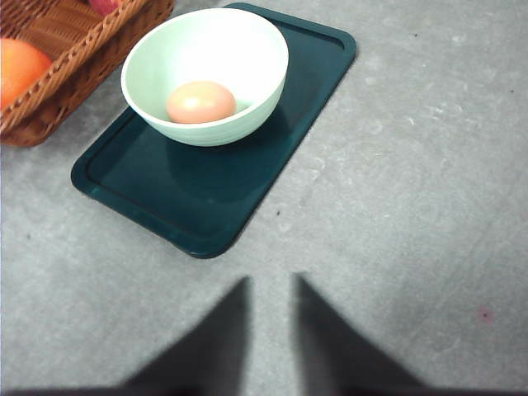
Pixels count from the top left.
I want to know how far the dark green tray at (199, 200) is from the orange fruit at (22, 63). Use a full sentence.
distance from the dark green tray at (199, 200) to the orange fruit at (22, 63) is roughly 0.207 metres
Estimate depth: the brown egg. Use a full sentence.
In camera coordinates, the brown egg has a depth of 0.295 metres.
